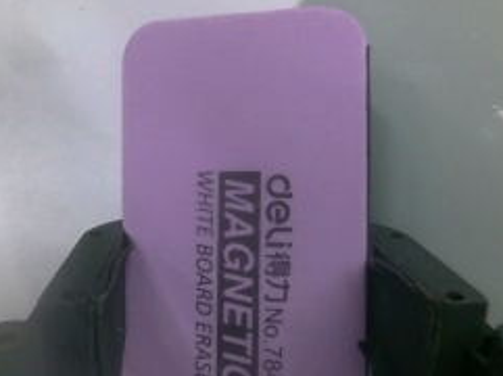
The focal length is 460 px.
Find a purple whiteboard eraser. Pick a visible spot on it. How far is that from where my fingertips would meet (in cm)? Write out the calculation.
Where the fingertips would meet: pixel (235, 253), depth ≈ 11.2 cm
Purple whiteboard eraser: pixel (245, 84), depth ≈ 8.3 cm
Ahead = object depth − fingertip depth = 8.3 − 11.2 = -2.9 cm
Right of the fingertips ≈ -0.1 cm
Down from the fingertips ≈ -3.3 cm
Distance = √(ahead² + right² + down²) = √((-2.9)² + (-0.1)² + (-3.3)²) = 4.4 cm
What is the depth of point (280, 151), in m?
0.08
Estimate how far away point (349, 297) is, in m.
0.08
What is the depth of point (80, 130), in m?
0.23
